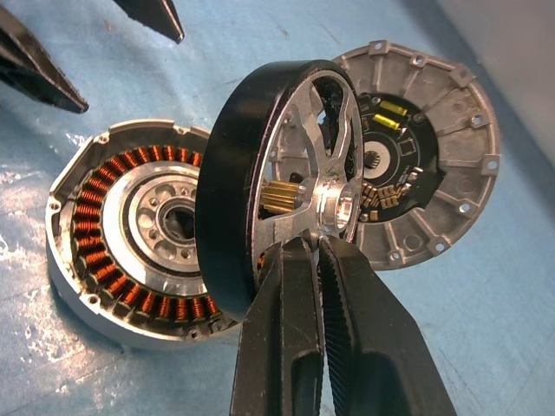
1. Work out how far the rotor located at (x=275, y=186) is from the camera's viewpoint. (in centimetres) Round it.
11 centimetres
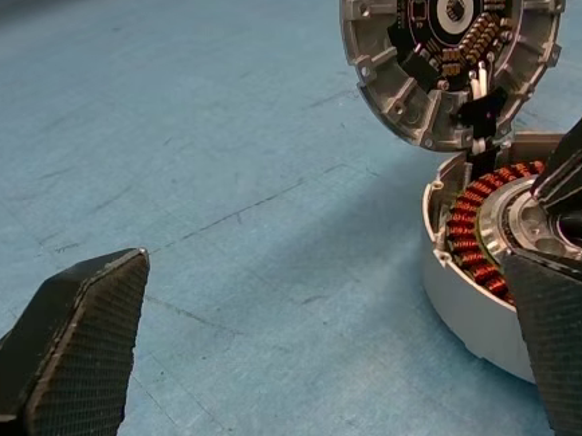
2. Work out how far the spot at pixel (x=287, y=40) is from the camera's viewpoint. (in centimetres) Round it.
35 centimetres
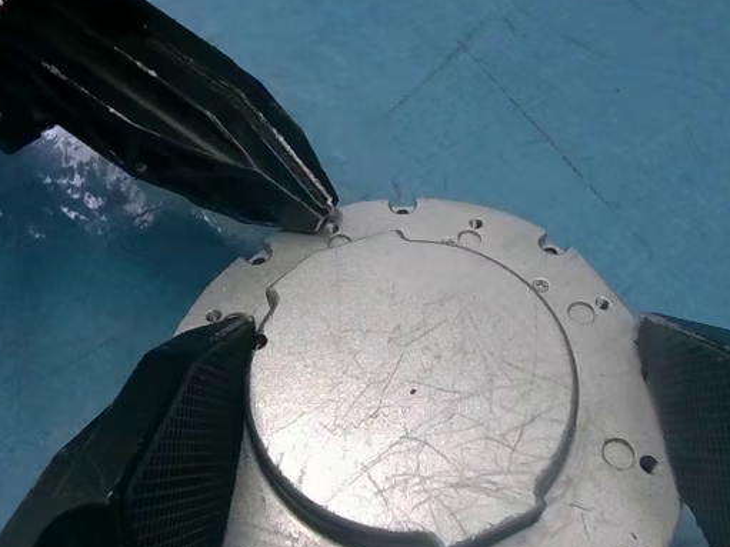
3. Work out how far the spot at pixel (x=360, y=463) is from the camera's viewpoint. (in centimetres) Round it.
8 centimetres
